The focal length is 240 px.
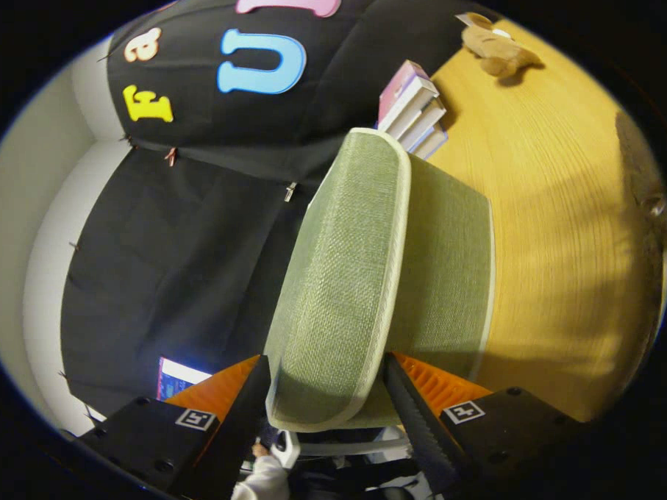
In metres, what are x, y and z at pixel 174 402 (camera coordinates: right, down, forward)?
(-0.069, 0.075, 0.066)

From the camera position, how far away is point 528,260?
0.529ft

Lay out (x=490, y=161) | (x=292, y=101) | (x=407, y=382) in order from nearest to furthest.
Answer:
(x=407, y=382)
(x=490, y=161)
(x=292, y=101)

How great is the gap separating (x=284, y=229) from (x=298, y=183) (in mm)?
259

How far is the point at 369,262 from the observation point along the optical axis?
134mm

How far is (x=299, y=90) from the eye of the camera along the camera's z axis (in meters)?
0.616

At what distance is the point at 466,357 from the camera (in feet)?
0.532

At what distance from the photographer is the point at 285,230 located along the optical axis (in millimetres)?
1007

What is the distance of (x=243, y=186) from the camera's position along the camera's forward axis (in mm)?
1020

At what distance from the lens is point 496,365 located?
14.9 cm

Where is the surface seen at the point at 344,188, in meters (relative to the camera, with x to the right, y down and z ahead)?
(0.007, -0.044, 0.145)

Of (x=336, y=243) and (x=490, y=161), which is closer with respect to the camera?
(x=336, y=243)

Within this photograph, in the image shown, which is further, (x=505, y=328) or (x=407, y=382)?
(x=505, y=328)

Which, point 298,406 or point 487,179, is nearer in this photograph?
point 298,406

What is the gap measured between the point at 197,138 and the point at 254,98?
43.3cm

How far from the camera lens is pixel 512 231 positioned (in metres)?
0.188

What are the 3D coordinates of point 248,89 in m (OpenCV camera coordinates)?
(-0.283, -0.637, 0.609)

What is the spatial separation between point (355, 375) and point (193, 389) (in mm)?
86

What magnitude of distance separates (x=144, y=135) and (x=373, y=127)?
1.169m

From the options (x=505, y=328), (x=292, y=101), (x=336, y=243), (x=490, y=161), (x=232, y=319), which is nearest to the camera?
(x=336, y=243)

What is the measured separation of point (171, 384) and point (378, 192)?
1.046 meters

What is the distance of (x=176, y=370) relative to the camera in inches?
27.07

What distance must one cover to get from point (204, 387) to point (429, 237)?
184mm
